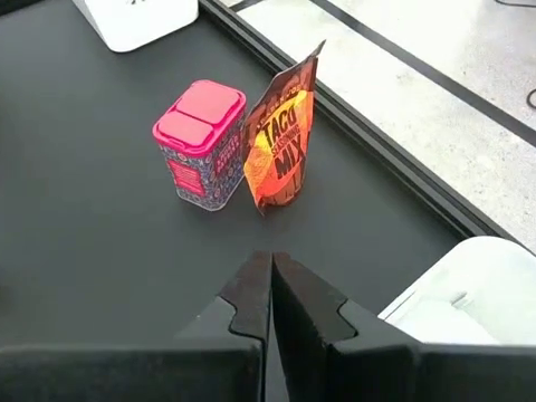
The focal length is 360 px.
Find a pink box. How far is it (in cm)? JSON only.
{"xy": [198, 128], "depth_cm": 25.0}
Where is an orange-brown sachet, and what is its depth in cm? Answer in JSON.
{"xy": [277, 126], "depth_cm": 25.2}
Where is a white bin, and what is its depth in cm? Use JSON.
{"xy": [128, 21], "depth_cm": 41.2}
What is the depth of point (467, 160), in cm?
131.6
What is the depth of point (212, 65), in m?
0.414
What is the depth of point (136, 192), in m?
0.328
